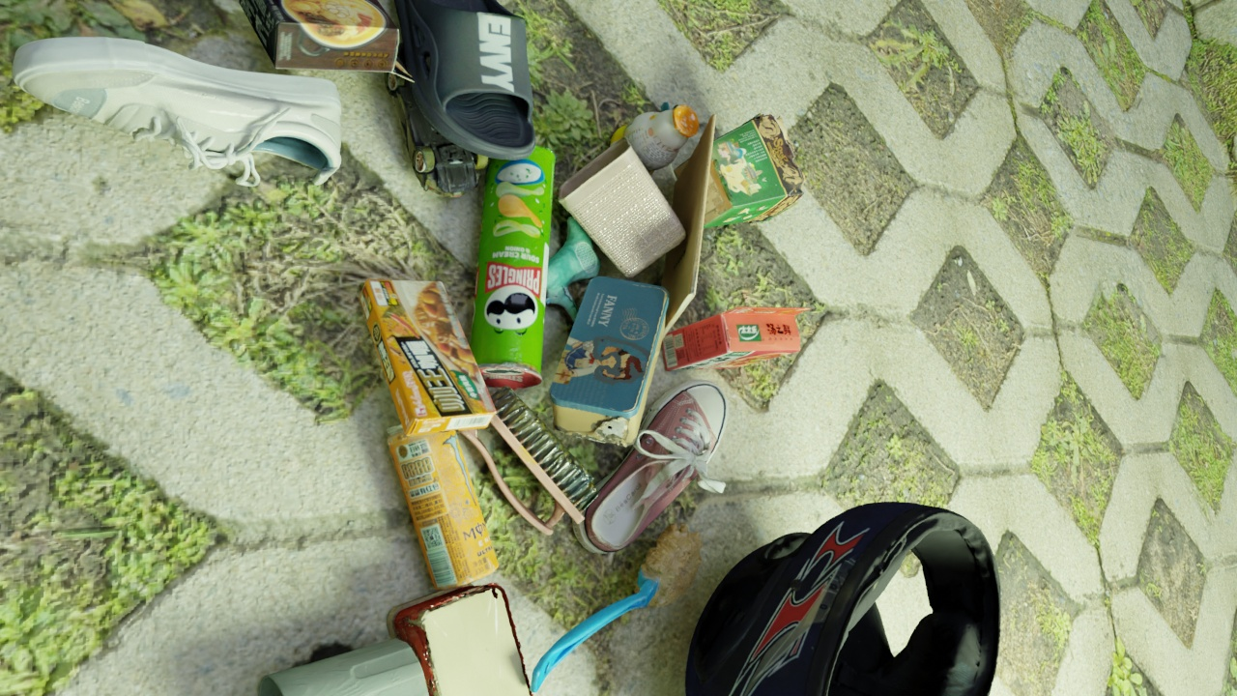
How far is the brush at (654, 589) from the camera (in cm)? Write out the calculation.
Edge pixels: (693, 531), (536, 691)
Physical size across the view ≈ 20.8 cm
Size in pixels = √((693 - 536)² + (691 - 531)²) = 224 px
Focal length ≈ 890 px
Distance = focal length · physical size / size in pixels = 890 · 20.8 / 224 = 82.6 cm
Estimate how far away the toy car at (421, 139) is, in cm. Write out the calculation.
Edge pixels: (385, 81), (477, 183)
Physical size across the view ≈ 13.2 cm
Size in pixels = √((477 - 385)² + (183 - 81)²) = 137 px
Distance = focal length · physical size / size in pixels = 890 · 13.2 / 137 = 85.8 cm
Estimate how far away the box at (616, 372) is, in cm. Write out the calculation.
Edge pixels: (627, 279), (587, 437)
Physical size across the view ≈ 16.0 cm
Size in pixels = √((627 - 587)² + (437 - 279)²) = 163 px
Distance = focal length · physical size / size in pixels = 890 · 16.0 / 163 = 87.4 cm
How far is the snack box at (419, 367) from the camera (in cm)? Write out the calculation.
Edge pixels: (399, 280), (453, 430)
Physical size across the view ≈ 13.8 cm
Size in pixels = √((453 - 399)² + (430 - 280)²) = 159 px
Distance = focal length · physical size / size in pixels = 890 · 13.8 / 159 = 77.2 cm
